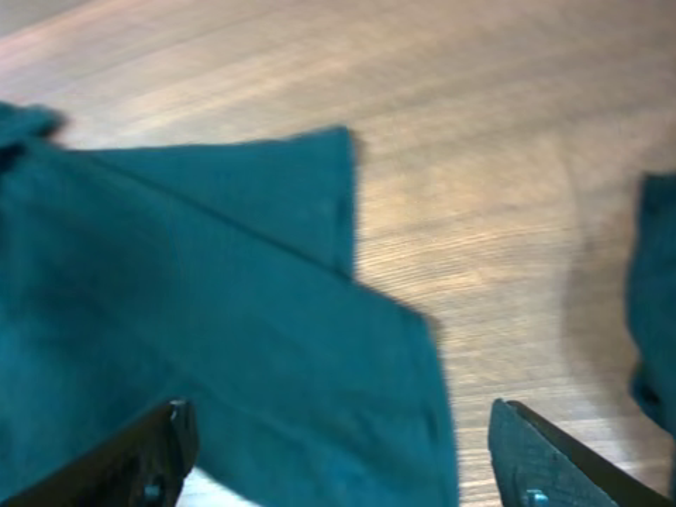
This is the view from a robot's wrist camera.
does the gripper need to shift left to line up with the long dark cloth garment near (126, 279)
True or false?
true
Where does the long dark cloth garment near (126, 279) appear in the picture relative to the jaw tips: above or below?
The long dark cloth garment near (126, 279) appears above the jaw tips in the picture.
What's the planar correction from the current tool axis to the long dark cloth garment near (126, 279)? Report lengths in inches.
The gripper should go 7 inches to the left and 4 inches down.
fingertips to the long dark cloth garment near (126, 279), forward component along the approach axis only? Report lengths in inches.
Looks like 10 inches.
